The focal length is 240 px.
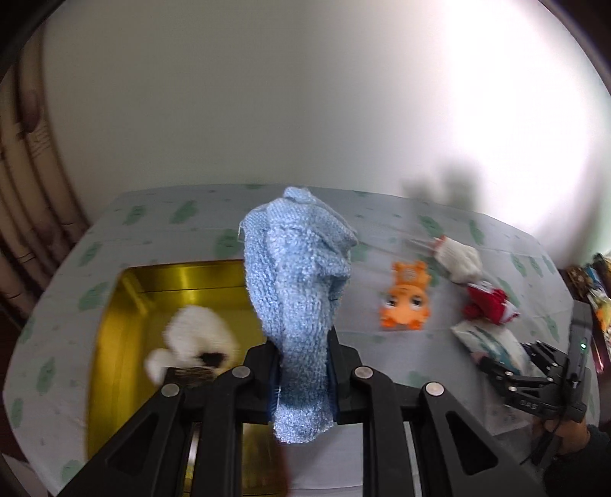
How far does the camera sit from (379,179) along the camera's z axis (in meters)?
0.422

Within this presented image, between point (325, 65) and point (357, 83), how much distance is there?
0.060m

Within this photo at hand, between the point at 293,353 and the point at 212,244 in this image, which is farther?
the point at 212,244

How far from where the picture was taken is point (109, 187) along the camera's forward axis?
0.443 metres

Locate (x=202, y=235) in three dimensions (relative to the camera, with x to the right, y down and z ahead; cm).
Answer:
(-15.7, -4.6, 34.9)

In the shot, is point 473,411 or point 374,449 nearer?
point 374,449

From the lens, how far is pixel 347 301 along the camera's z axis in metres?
0.282

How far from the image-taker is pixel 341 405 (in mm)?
60

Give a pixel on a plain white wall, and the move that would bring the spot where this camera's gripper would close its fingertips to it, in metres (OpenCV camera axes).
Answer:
(305,95), offset (0.008, -0.313, 0.185)

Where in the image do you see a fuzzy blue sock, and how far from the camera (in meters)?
(301,306), 0.079 meters

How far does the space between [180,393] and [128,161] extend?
571mm

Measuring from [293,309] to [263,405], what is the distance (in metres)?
0.034

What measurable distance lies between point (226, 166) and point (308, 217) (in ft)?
1.327

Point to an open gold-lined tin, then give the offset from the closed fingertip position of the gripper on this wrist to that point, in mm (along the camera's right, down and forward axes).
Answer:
[126,306], offset (-210, 15, 92)

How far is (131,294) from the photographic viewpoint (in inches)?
9.29

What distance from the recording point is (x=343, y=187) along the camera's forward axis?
44.4 centimetres

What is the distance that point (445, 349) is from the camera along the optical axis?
23.5cm

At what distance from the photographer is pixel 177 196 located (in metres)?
0.424

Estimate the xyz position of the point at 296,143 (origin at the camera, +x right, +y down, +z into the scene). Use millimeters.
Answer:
(-9, -217, 383)
